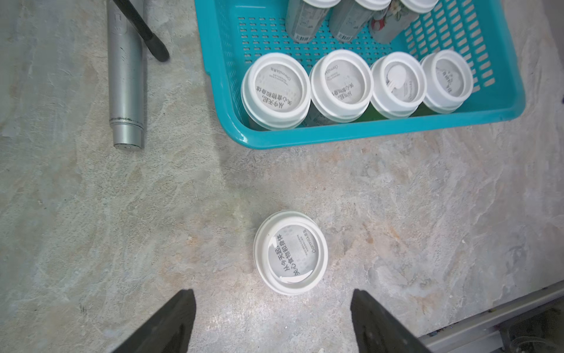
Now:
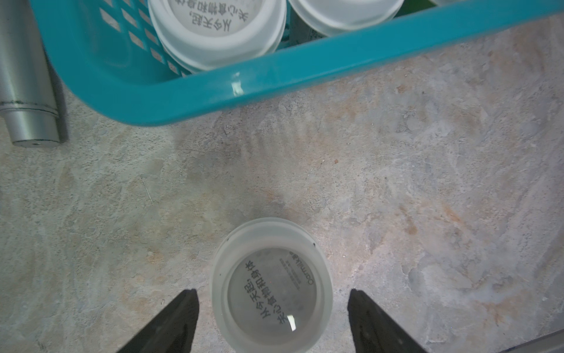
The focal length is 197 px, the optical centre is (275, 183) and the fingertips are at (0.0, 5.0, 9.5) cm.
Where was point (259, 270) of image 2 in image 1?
[284, 241]
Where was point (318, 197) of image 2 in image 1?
[312, 211]
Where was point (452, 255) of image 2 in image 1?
[395, 260]
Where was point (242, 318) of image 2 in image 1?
[275, 266]
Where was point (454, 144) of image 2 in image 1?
[394, 188]
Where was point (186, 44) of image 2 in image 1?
[261, 110]
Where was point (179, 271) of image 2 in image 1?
[209, 254]
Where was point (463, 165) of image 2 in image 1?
[399, 201]
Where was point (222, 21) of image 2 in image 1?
[278, 103]
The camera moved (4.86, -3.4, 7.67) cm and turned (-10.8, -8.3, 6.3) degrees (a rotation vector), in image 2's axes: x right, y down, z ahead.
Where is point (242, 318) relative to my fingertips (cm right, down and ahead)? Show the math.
Same point in image 1: (275, 266)
Lens distortion: small
Without the rotation = (275, 266) rotated by (10.8, 8.3, -6.3) degrees = (310, 224)
Disparity in y = 224 - 318 = -94 px
Pixels from centre = 224 - 183 = 41 px
Depth = (focal length * move down - pixels from centre * move ahead) / disparity = (197 * (-3.4) - 41 * 7.67) / (-94) = (-669.8 - 314.47) / (-94) = -984.27 / (-94) = 10.5 cm
Right of the camera ≈ -1.7 cm
Down from the camera ≈ 6.7 cm
Offset = (right, down, depth) - fingertips = (-1.7, 6.7, 10.5) - (0.0, 5.0, 9.5) = (-1.7, 1.7, 1.0) cm
Would closing now pinch that exact spot? no
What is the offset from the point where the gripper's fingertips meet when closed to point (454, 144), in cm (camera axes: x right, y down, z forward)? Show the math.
Same point in image 1: (394, 188)
Lens distortion: small
Without the rotation = (394, 188) rotated by (10.8, 8.3, -6.3) degrees = (438, 132)
Disparity in x = 438 - 454 = -16 px
Pixels from centre = 438 - 275 = 163 px
Depth = (focal length * move right - pixels from centre * move ahead) / disparity = (197 * 4.86 - 163 * 7.67) / (-16) = (957.42 - 1250.21) / (-16) = -292.79 / (-16) = 18.3 cm
Right of the camera ≈ 16.7 cm
Down from the camera ≈ -3.4 cm
Offset = (right, down, depth) - fingertips = (16.7, -3.4, 18.3) - (0.0, 5.0, 9.5) = (16.7, -8.4, 8.8) cm
Would closing now pinch that exact spot? no
